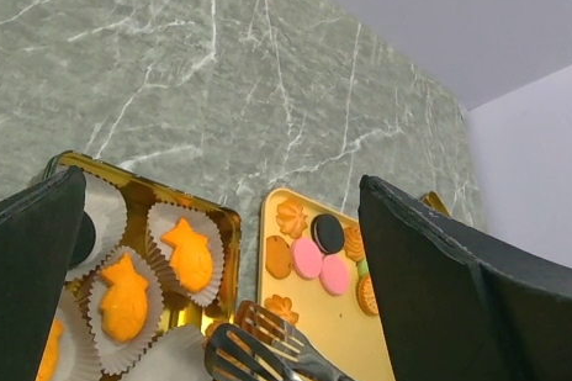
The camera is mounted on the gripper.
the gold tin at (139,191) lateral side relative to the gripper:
Left
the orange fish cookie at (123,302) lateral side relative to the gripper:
Left
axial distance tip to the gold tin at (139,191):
13.3 cm
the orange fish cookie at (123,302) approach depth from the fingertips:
4.4 cm
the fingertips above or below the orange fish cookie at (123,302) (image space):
Above
